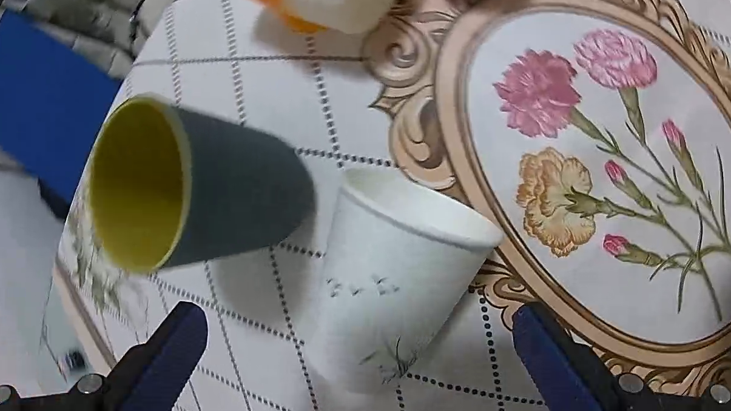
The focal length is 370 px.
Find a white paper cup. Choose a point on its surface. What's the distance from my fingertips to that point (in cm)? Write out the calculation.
Where the fingertips would meet: at (357, 292), depth: about 13.1 cm
White paper cup: at (404, 252), depth: about 12.6 cm
Forward = object depth - fingertip depth = 12.6 - 13.1 = -0.5 cm
Right of the fingertips: about 1.6 cm
Down from the fingertips: about -1.5 cm
Distance = sqrt(forward^2 + right^2 + down^2) = sqrt((-0.5)^2 + 1.6^2 + (-1.5)^2) = 2.2 cm
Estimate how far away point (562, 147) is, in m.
0.17
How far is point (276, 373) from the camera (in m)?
0.22
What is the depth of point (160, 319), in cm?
26.2
